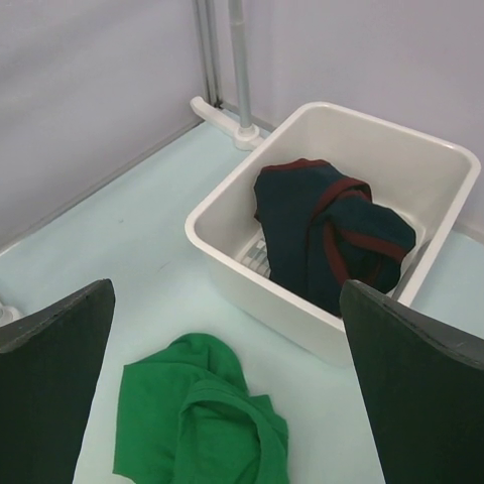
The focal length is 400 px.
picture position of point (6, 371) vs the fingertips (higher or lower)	lower
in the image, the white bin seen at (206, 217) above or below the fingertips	above
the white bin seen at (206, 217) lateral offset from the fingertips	left: 3.0cm
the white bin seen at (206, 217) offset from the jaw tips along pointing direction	28.2cm
